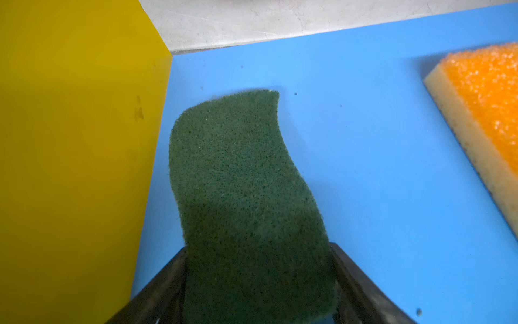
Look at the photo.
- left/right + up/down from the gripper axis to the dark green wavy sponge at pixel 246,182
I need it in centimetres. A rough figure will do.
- left: 1 cm, up: 3 cm
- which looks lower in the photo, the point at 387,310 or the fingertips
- the point at 387,310
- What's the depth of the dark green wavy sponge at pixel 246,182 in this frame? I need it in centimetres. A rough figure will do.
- approximately 10 cm
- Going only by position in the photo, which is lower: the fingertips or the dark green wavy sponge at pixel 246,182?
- the fingertips
